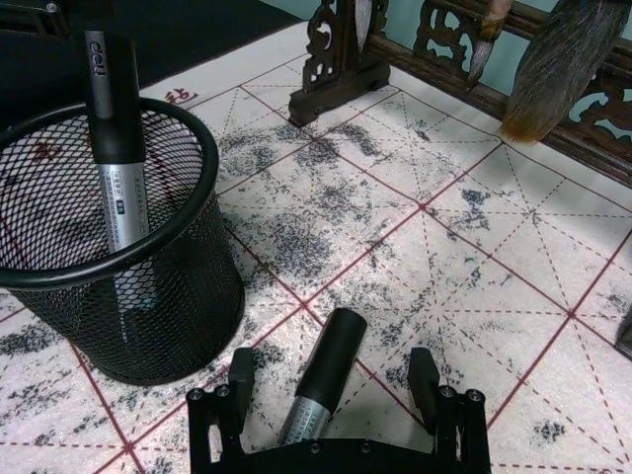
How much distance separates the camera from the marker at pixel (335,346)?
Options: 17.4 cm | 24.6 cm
17.4 cm

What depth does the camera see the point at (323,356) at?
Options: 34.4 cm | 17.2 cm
17.2 cm

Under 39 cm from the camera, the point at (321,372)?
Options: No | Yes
Yes

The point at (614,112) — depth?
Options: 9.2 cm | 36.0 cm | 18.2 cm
18.2 cm

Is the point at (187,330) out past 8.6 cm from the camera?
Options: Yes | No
Yes

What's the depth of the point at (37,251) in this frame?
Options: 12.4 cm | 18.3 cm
18.3 cm

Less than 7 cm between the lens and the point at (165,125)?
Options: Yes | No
No

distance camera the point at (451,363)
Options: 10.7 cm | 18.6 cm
18.6 cm

